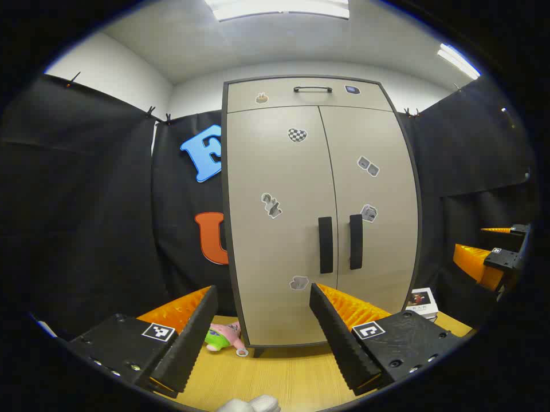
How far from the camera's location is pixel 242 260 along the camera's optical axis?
1.360 ft

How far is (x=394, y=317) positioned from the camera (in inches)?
2.54

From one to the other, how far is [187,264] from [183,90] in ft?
5.807

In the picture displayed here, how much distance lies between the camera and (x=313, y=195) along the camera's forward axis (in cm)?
42.2

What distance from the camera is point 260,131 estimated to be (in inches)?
16.81

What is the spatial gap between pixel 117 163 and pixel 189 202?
464mm

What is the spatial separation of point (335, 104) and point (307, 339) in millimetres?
796

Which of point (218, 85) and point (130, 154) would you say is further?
point (218, 85)

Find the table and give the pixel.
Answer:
(281, 375)

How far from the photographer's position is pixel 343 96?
427 mm

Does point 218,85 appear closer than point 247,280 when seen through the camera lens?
No

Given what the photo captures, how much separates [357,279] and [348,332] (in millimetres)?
416

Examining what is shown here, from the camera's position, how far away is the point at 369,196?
0.410 m

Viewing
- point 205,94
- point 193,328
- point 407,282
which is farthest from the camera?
point 205,94

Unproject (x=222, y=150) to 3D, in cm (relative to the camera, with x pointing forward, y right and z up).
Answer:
(42.3, -13.0, 15.7)

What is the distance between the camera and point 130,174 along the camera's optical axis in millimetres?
700

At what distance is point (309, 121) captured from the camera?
1.411 ft

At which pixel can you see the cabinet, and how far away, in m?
[303, 229], 0.419 m

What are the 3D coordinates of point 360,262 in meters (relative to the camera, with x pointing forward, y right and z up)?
(0.395, 0.211, -0.155)
